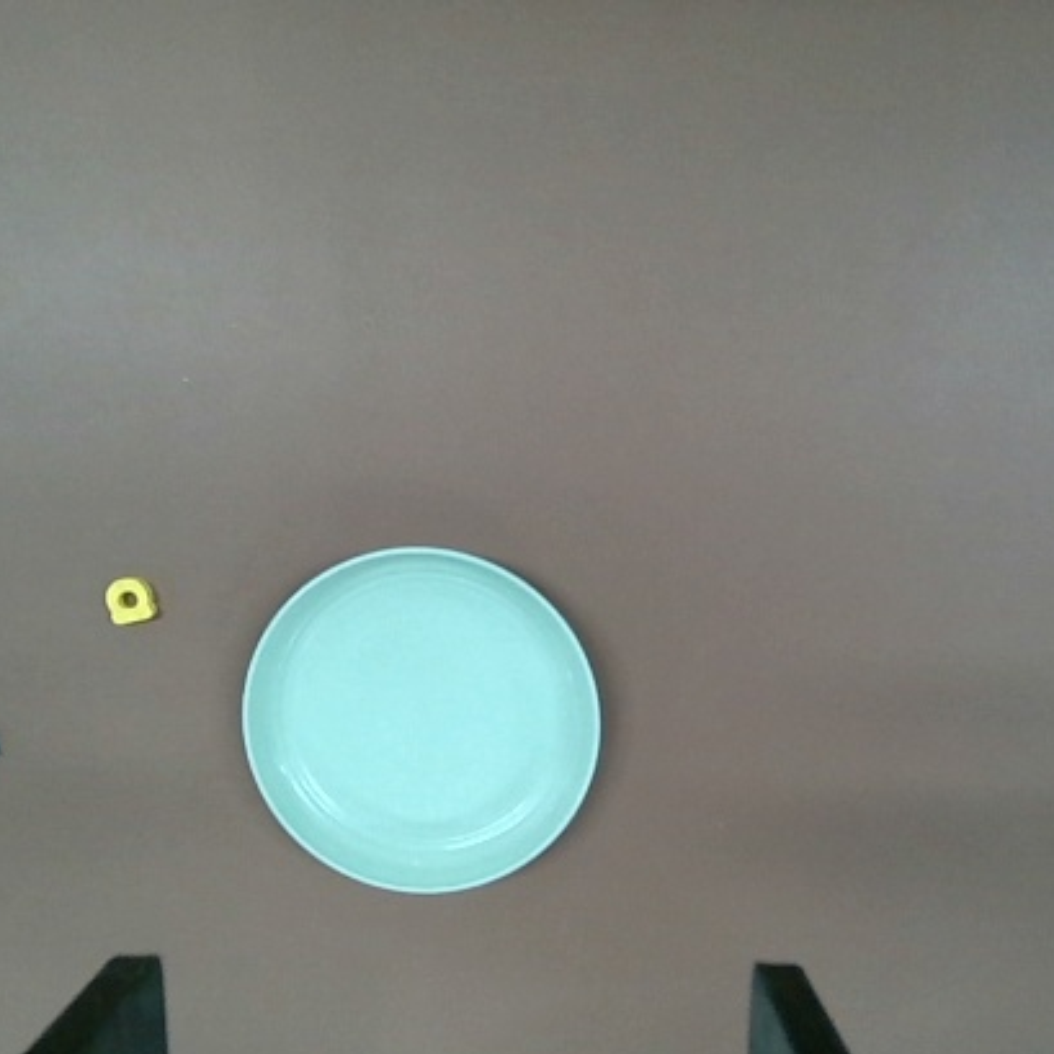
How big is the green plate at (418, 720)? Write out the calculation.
Physical size ~ 20.0 cm
Edges: (243, 720), (601, 720)
Size in the image = 601 - 243 = 358 px
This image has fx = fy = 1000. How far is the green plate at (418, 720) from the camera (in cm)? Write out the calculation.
Distance from the camera = focal length * physical size / size in the image = 1000 * 20.0 / 358 = 55.9 cm
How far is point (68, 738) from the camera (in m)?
0.588
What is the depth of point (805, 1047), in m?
0.122
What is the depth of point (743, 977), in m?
0.599
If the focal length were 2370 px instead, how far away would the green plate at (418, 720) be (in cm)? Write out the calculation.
Distance from the camera = focal length * physical size / size in the image = 2370 * 20.0 / 358 = 132.4 cm
